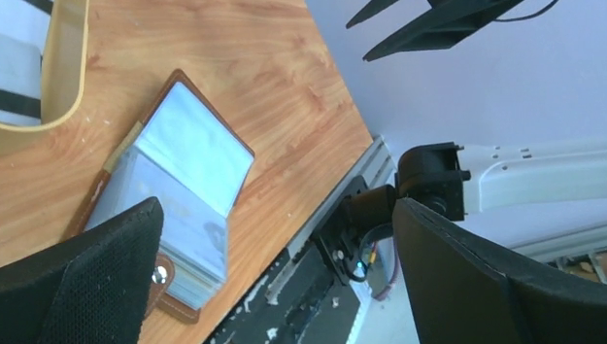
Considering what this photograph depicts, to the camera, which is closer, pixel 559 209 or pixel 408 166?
pixel 408 166

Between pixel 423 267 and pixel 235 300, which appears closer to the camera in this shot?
pixel 423 267

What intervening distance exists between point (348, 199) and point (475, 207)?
0.15 m

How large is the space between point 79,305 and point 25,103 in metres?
0.18

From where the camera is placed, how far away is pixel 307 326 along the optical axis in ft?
1.26

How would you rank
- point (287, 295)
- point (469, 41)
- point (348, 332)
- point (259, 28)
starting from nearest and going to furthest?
point (287, 295) → point (348, 332) → point (259, 28) → point (469, 41)

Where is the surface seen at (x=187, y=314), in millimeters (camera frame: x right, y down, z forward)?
(-75, 92, 272)

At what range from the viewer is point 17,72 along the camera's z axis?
21.9 cm

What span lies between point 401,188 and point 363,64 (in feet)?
1.22

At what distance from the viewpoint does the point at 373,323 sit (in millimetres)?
501

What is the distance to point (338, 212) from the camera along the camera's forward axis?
514 mm

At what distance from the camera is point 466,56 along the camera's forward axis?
71.3cm

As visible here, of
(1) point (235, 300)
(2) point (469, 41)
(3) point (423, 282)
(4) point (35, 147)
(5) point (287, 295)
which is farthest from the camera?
(2) point (469, 41)

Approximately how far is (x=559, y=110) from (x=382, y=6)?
564mm

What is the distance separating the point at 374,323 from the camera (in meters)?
0.50

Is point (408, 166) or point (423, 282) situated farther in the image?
point (408, 166)

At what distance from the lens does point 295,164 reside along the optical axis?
1.572 feet

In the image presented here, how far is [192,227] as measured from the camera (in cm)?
27.9

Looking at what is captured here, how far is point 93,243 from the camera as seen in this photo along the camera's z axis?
9.7 cm

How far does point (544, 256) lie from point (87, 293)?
82.2 cm

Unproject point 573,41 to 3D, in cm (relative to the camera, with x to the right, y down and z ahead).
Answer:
(41.6, -20.2, 65.4)

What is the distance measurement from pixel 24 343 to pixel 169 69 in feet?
1.02

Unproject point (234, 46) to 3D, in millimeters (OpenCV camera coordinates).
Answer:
(-77, -140, 458)
